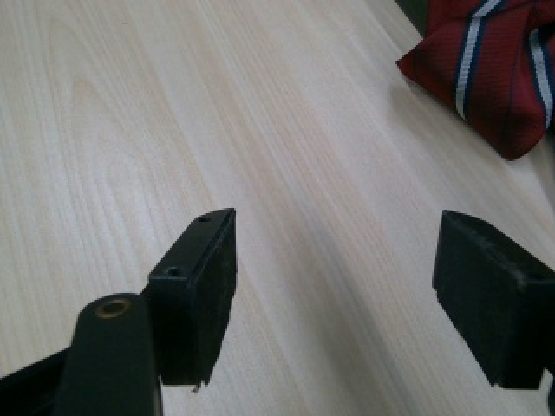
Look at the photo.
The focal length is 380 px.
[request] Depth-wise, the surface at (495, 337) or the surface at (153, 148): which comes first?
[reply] That's the surface at (495, 337).
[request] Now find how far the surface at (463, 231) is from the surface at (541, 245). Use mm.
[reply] About 92 millimeters apart.
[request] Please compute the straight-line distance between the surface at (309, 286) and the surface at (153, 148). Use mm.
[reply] About 96 millimeters, straight-line.
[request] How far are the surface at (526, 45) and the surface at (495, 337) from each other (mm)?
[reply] Looks like 128 millimeters.
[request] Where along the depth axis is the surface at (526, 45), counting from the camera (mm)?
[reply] Somewhere near 144 millimeters.
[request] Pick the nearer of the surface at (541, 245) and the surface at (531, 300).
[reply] Going with the surface at (531, 300).
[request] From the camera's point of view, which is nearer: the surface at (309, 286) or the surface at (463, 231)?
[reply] Pretty sure it's the surface at (463, 231).
